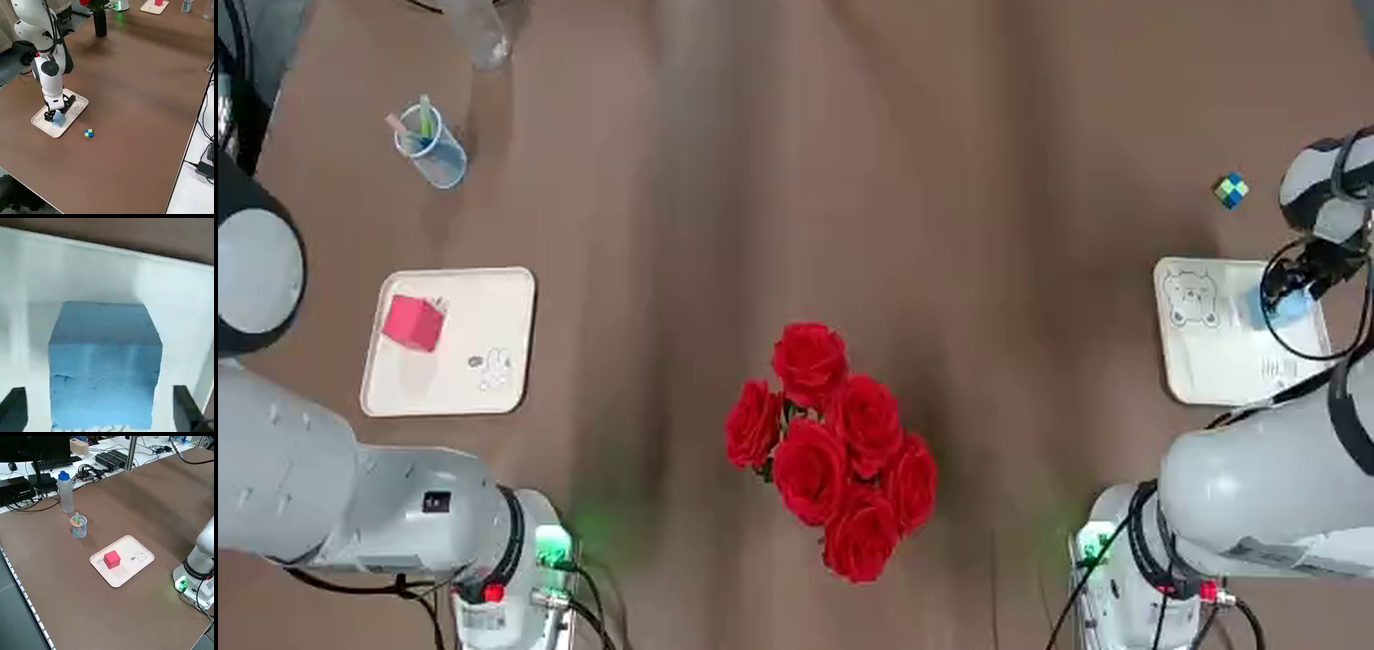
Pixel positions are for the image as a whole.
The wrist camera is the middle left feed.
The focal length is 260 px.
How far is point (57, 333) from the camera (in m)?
0.16
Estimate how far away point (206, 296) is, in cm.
21.4
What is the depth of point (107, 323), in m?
0.18
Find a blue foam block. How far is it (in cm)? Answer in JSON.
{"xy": [104, 361], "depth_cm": 15.8}
